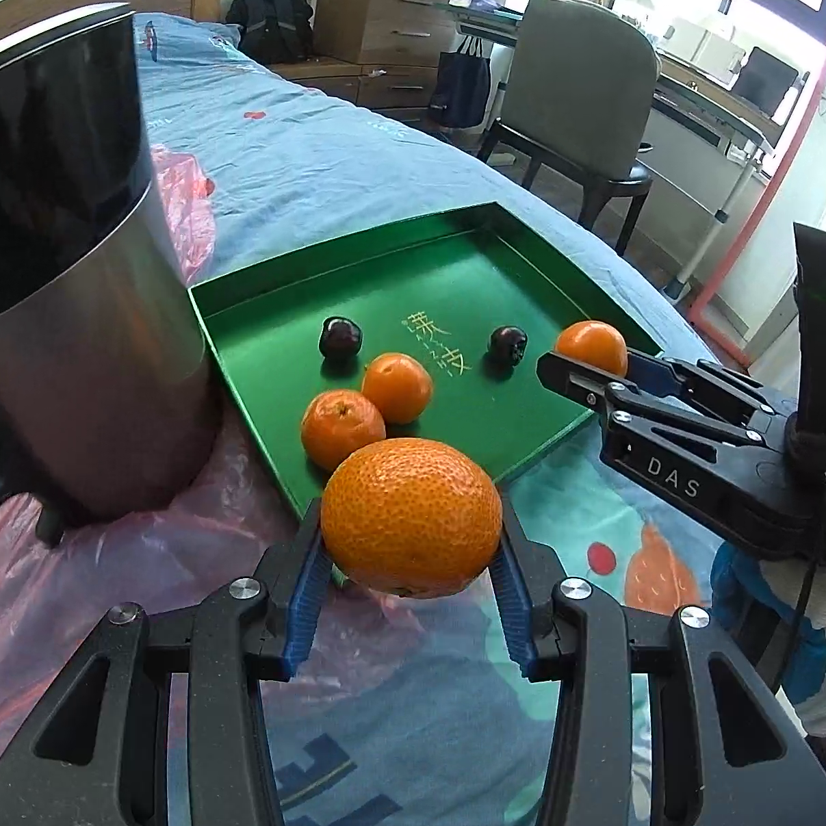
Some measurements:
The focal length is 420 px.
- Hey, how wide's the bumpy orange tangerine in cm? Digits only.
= 4.3
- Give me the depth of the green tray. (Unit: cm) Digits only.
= 30.6
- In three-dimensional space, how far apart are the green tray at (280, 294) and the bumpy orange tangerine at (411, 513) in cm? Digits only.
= 26.3
